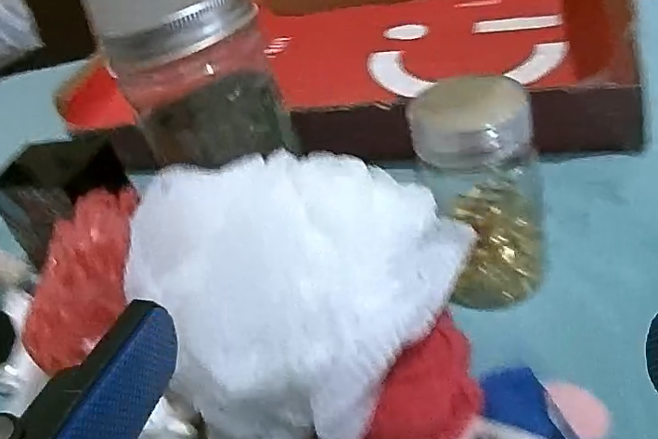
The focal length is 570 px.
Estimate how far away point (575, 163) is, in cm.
27.3
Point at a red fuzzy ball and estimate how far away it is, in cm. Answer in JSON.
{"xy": [431, 401], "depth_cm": 14.9}
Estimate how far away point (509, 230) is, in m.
0.194
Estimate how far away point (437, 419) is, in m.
0.146
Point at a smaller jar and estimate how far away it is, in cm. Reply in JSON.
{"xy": [471, 124], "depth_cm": 17.5}
